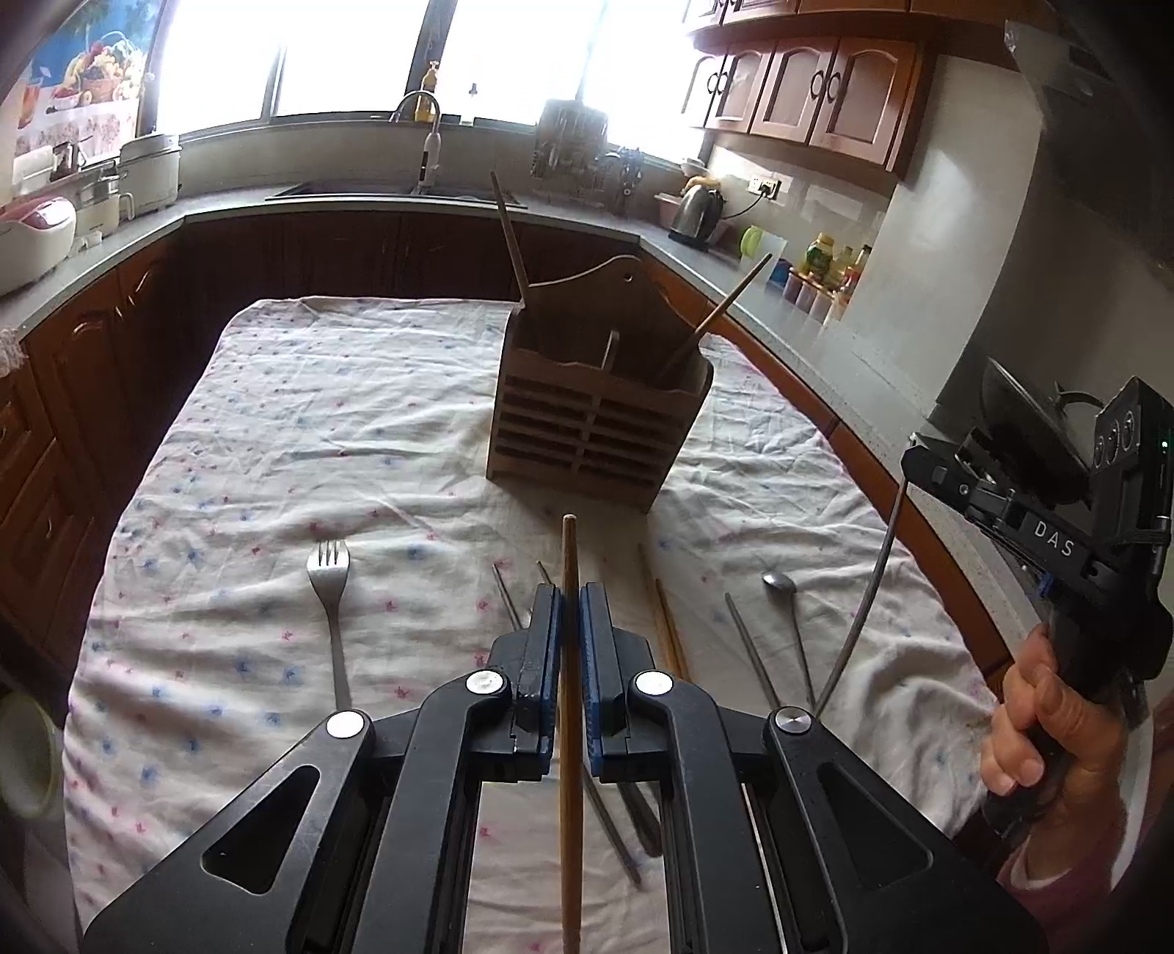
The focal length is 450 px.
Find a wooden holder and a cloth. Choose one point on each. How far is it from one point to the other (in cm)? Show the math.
Wooden holder: pixel (585, 419), depth: about 32.8 cm
Cloth: pixel (332, 415), depth: about 37.6 cm
Offset across the image: about 22.9 cm
Depth offset = 37.6 - 32.8 = 4.8 cm
Straight-line distance = sqrt(offset across the image^2 + depth offset^2) = sqrt(22.9^2 + 4.8^2) = 23.4 cm
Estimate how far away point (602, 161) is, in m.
1.350
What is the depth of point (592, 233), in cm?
119.6
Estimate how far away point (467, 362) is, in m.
0.497
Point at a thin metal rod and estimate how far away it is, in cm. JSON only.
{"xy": [752, 650], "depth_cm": 29.5}
